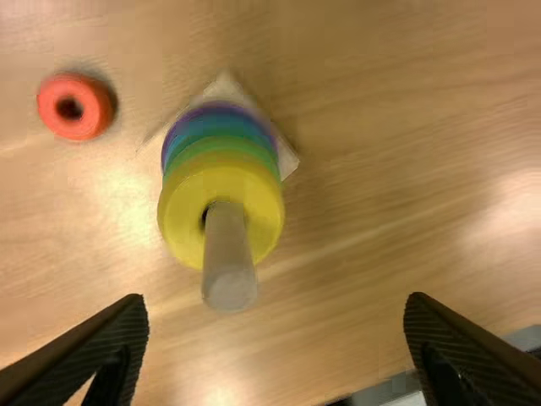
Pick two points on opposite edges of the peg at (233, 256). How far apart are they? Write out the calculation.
True size: about 1.2 cm
Edges: (204, 256), (251, 256)
Size in pixels = 251 - 204 = 47 px
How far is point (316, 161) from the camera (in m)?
0.27
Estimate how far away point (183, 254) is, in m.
0.12
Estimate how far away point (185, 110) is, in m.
0.23
